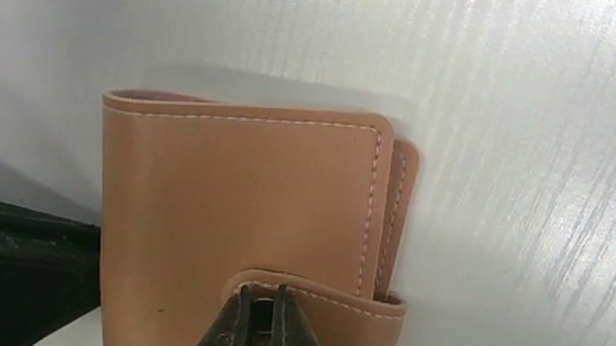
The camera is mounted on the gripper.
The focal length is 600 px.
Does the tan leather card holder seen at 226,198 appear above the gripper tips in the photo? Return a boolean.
True.

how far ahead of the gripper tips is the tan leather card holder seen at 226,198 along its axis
1.7 centimetres ahead.

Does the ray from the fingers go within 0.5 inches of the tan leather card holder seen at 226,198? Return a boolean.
false

